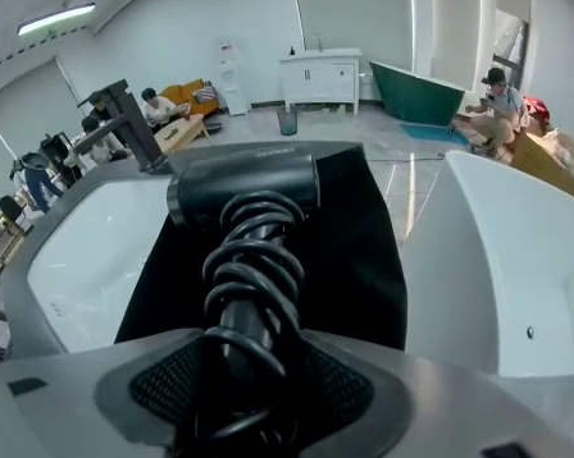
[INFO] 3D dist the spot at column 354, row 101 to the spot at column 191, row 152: 2.8 m
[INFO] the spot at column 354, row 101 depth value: 2.4 m
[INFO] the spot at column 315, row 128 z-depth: 2.2 m
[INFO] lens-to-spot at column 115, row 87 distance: 0.2 m
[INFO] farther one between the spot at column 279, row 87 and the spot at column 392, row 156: The spot at column 279, row 87
